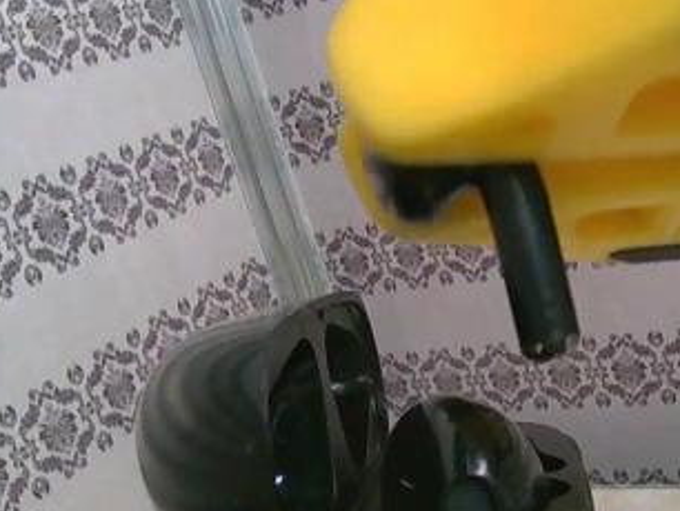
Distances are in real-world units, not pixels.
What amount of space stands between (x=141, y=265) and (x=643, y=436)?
449 mm

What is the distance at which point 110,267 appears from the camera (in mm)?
702

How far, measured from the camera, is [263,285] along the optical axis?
840 mm

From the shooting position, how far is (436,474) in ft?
0.210

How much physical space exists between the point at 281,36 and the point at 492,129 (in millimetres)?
736

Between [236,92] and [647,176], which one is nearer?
[647,176]

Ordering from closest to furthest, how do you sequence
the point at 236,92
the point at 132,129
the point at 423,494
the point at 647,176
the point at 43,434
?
the point at 423,494
the point at 647,176
the point at 43,434
the point at 132,129
the point at 236,92

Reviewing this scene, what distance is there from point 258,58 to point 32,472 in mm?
393

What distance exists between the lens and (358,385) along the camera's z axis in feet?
0.298

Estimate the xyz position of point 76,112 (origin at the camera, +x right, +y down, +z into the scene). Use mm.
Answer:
(-196, -108, 694)

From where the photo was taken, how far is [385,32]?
0.078 metres

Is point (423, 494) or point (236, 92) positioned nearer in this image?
point (423, 494)

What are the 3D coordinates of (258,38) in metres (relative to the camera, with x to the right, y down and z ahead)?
(-0.070, -0.193, 0.797)

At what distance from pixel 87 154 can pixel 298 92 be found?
7.70 inches

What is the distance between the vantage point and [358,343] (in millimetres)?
94

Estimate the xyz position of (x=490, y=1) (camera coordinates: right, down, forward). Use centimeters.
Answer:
(1.2, -2.1, 7.1)

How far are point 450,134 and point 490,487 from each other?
0.030m

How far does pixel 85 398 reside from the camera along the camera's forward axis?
2.196 feet

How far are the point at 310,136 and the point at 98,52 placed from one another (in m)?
0.192

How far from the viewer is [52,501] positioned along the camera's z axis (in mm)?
638

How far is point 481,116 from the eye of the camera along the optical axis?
0.072 metres

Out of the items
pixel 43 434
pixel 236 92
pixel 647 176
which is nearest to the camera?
pixel 647 176
